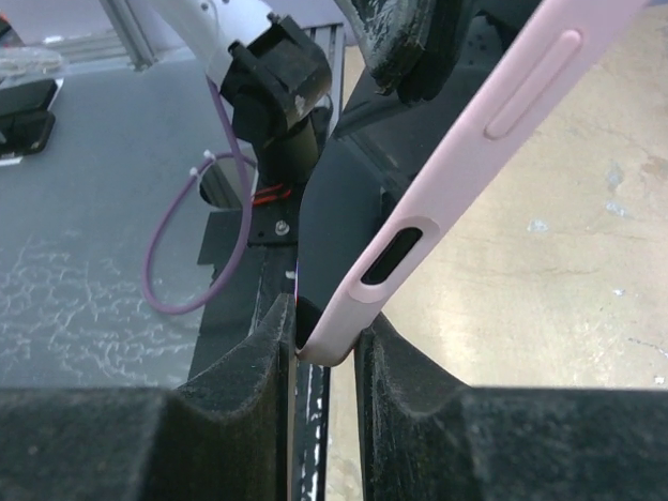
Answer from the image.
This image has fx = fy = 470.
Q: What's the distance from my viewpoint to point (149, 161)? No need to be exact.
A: Somewhere near 0.55 m.
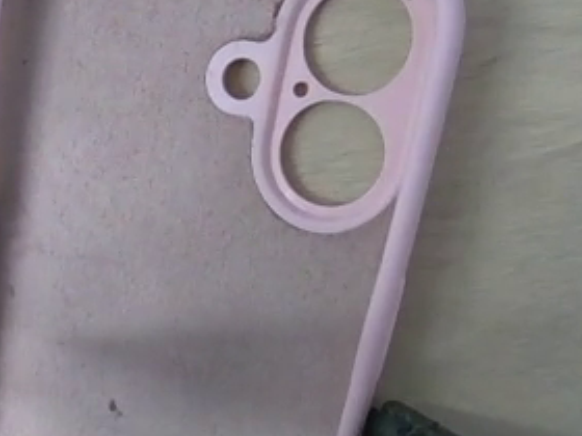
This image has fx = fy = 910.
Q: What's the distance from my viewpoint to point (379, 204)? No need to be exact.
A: Somewhere near 0.15 m.
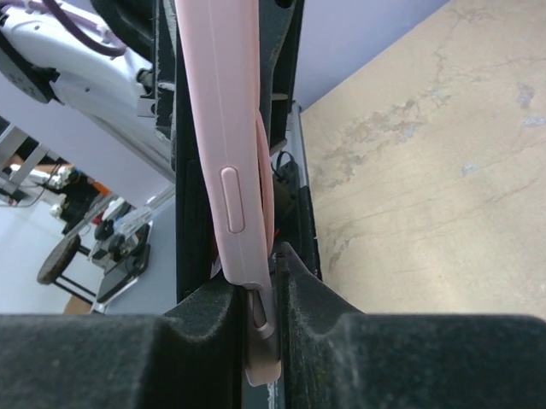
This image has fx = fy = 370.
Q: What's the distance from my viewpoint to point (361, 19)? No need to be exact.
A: Somewhere near 0.61 m.
